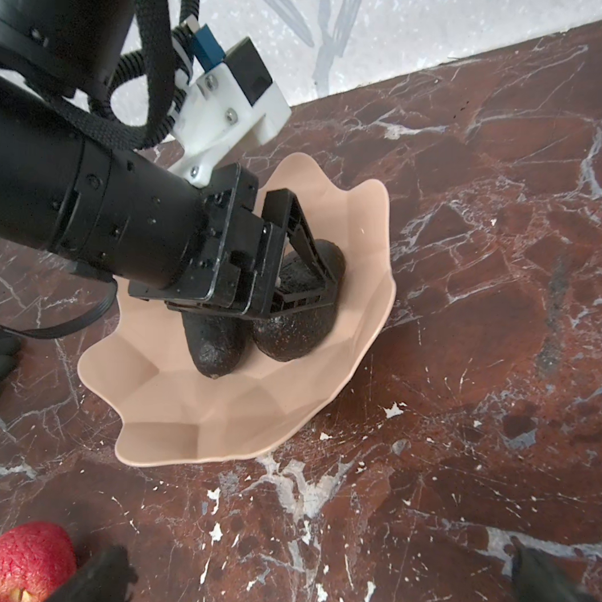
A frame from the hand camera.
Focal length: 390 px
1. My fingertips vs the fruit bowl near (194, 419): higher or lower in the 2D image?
lower
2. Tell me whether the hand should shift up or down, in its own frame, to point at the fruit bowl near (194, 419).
down
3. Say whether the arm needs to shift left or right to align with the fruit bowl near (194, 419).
left
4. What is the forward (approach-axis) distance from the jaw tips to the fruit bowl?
16.9 cm
